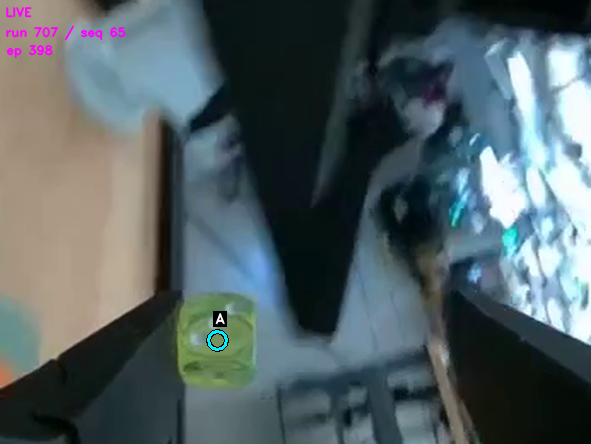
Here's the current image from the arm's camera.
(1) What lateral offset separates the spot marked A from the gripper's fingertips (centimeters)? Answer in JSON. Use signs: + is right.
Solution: {"right_cm": -1.8}
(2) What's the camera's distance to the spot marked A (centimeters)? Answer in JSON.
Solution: {"result_cm": 9.5}
